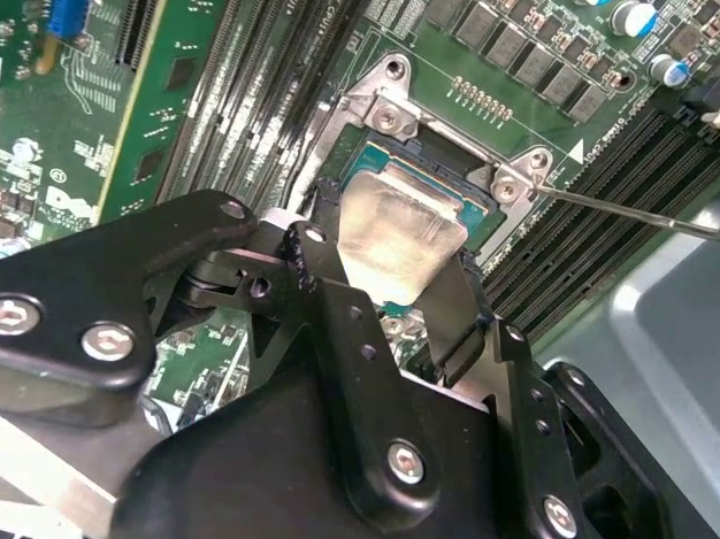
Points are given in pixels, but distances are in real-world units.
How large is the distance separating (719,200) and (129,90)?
0.199 metres

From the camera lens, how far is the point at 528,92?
137 millimetres

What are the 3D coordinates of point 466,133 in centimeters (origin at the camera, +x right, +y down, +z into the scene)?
(3.4, -4.3, 14.4)

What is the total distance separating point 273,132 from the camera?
14.5 cm

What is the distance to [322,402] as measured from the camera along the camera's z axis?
2.85 inches

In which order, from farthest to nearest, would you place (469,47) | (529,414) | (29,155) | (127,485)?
(29,155) > (469,47) > (529,414) > (127,485)

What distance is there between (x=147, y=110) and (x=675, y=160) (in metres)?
0.161

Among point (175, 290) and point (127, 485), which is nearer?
point (127, 485)

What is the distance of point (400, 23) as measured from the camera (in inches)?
5.00

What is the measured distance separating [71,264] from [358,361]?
47mm

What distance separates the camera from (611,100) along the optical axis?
0.138 metres

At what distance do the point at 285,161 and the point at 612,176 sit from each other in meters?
0.109

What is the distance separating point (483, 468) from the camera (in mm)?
77

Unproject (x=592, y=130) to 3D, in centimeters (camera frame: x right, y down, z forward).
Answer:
(7.4, -4.4, 14.3)

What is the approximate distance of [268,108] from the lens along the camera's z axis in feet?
0.461

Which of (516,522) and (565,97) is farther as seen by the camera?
(565,97)

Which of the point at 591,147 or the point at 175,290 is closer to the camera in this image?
the point at 175,290

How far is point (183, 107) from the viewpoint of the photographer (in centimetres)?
13.4

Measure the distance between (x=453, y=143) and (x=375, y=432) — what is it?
0.106 meters

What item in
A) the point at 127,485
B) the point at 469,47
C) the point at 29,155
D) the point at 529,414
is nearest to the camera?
the point at 127,485

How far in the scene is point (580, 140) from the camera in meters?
0.145

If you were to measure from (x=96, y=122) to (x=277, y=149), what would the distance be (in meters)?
0.059

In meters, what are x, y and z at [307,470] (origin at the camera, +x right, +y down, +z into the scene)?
(-0.007, 0.027, 0.061)
